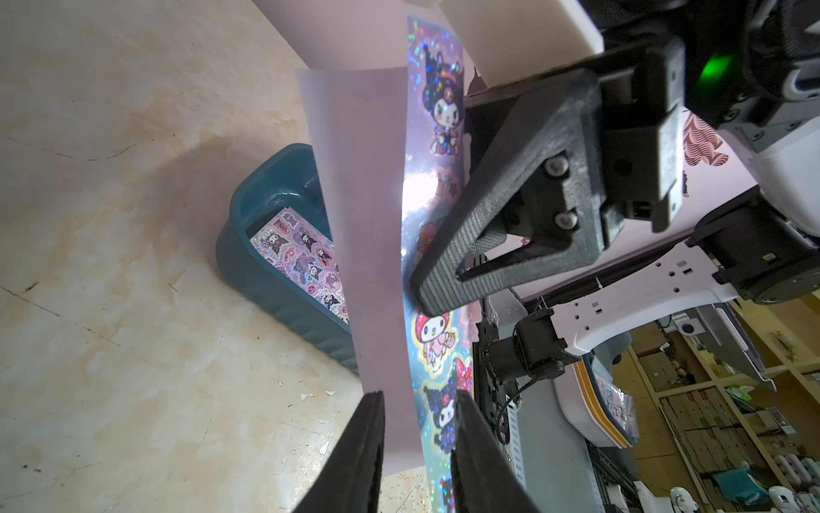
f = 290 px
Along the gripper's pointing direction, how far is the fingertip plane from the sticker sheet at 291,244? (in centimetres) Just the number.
20.1
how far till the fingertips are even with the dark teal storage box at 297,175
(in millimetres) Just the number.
255
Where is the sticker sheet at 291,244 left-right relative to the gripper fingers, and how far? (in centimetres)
left: 12.4
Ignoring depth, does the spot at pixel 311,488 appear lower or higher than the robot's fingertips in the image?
lower
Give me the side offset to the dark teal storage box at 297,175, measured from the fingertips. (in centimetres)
left: 12.8
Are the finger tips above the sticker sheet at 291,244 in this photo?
no
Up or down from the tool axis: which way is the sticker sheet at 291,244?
down
